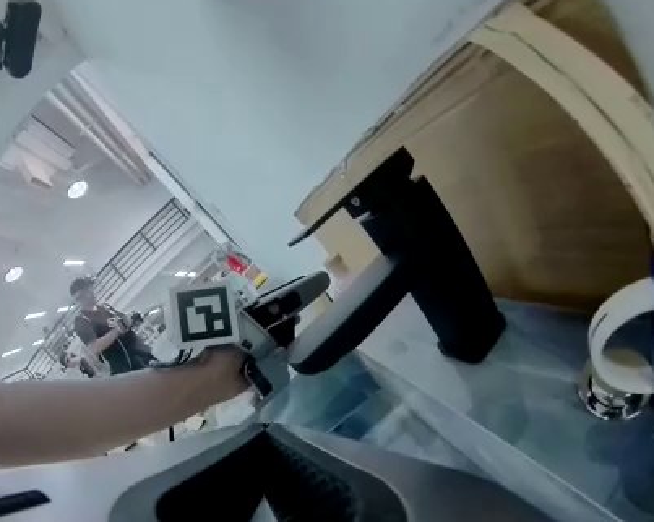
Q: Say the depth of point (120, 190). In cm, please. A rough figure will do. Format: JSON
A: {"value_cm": 474}
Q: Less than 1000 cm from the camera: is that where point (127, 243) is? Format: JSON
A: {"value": true}
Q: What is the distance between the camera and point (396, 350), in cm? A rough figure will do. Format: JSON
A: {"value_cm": 27}
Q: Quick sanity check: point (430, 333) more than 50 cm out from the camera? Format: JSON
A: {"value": false}
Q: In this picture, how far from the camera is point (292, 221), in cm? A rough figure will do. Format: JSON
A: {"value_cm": 73}
